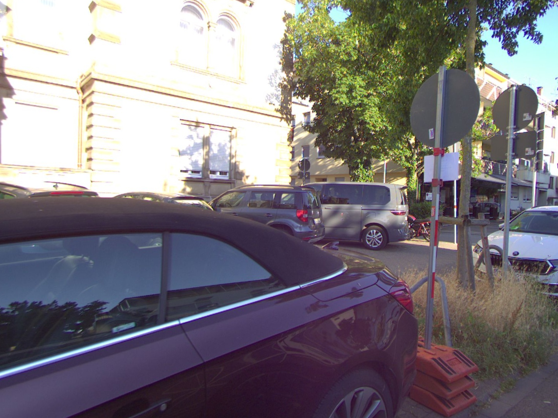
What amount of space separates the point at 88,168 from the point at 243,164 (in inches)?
211

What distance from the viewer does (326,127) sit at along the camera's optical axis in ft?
53.6

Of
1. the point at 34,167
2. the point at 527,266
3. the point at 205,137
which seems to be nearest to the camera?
the point at 527,266

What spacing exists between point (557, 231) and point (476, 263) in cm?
201

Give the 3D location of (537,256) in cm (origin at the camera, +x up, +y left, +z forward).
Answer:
(-68, -380, 551)

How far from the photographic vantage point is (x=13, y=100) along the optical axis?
1129 centimetres

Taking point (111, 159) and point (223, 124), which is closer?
point (111, 159)

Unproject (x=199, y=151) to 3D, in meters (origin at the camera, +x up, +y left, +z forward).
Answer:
(1.99, 2.82, 13.61)

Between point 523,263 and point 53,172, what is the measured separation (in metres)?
11.3

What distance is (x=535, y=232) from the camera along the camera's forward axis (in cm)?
628

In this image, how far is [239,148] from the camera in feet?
47.2

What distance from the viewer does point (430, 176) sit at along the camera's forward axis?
2994mm

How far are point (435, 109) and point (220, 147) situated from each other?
38.4 ft

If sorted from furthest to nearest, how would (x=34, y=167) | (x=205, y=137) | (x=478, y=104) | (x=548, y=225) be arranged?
1. (x=205, y=137)
2. (x=34, y=167)
3. (x=548, y=225)
4. (x=478, y=104)

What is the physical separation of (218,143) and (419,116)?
11.6m

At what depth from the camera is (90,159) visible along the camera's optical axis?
1144 centimetres

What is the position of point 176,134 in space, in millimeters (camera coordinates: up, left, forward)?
(2401, 3414, 12786)

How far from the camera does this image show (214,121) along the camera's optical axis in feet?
44.9

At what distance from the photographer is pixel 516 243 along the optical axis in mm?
5860

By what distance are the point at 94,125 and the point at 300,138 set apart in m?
22.9

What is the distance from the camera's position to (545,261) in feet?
15.9

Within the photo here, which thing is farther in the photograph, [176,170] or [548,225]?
[176,170]
